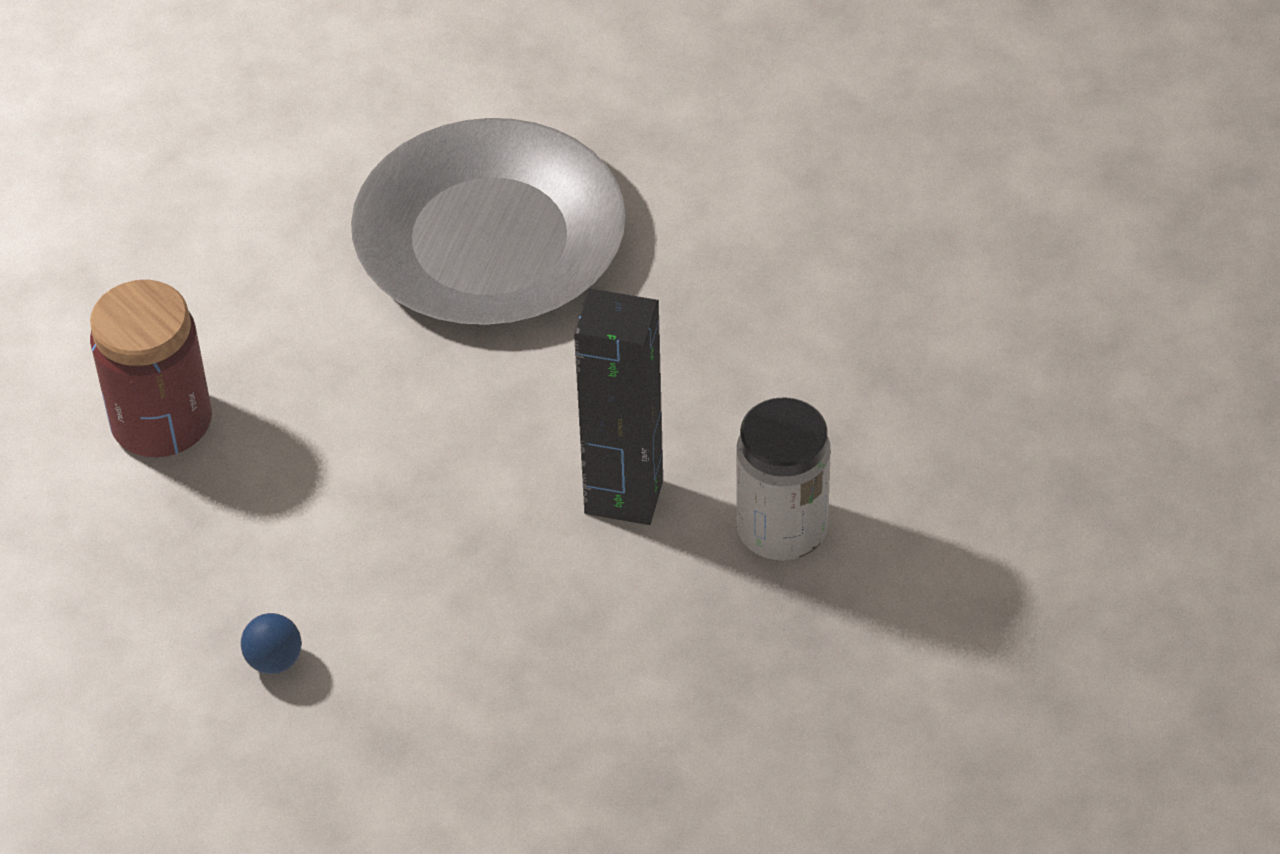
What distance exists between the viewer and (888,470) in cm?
228.7

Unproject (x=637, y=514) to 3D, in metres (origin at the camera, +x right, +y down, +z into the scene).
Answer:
(-0.002, 0.058, 2.256)

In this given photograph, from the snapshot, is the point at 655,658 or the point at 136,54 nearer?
the point at 655,658

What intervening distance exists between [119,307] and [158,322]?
0.098ft

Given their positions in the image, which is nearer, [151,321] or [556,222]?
[151,321]

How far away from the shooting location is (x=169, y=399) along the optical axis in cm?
225.6

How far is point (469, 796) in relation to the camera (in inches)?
84.17

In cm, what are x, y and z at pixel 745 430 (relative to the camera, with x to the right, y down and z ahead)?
(6.7, 0.2, 217.6)

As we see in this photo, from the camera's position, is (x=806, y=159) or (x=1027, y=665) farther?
(x=806, y=159)

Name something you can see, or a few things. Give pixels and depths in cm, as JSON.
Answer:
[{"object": "box", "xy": [619, 405], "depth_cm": 216.7}, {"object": "ball", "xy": [271, 643], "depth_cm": 216.9}]

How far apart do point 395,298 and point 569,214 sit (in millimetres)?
149

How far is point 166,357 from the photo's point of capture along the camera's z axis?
222.9 cm

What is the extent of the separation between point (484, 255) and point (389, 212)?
7.7cm

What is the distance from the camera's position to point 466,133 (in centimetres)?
245.8

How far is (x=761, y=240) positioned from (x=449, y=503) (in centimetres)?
31.2

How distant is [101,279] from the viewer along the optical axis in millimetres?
2405

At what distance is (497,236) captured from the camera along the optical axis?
241.6cm

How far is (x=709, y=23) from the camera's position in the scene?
8.353 ft
